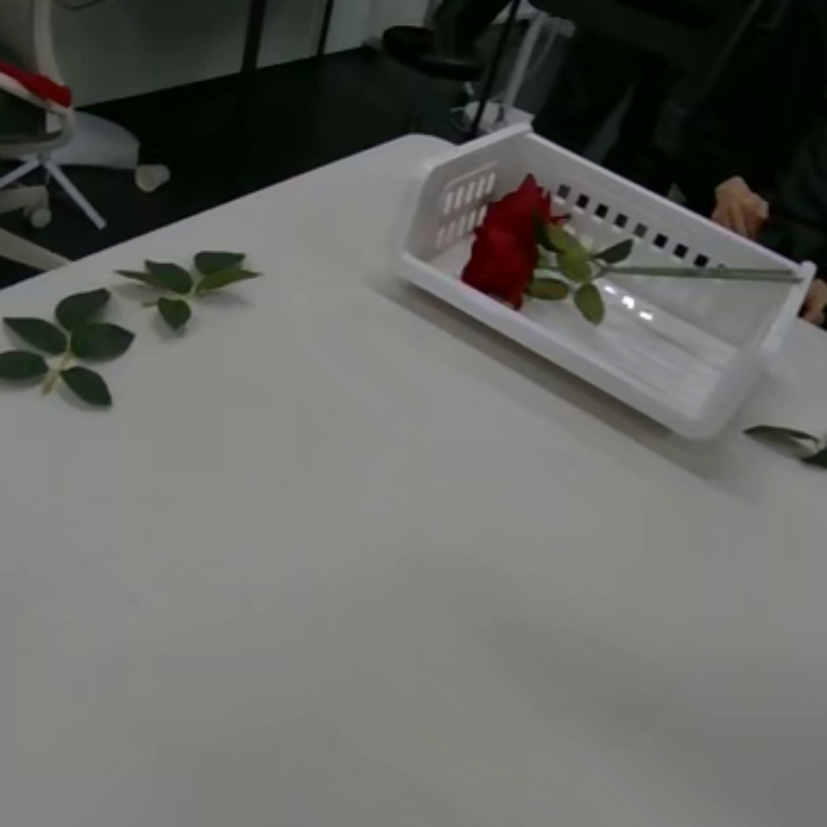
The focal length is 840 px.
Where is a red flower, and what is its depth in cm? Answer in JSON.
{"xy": [510, 238], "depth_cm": 82.3}
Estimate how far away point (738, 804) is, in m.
0.503
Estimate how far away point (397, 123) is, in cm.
327.8
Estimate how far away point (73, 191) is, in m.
2.180
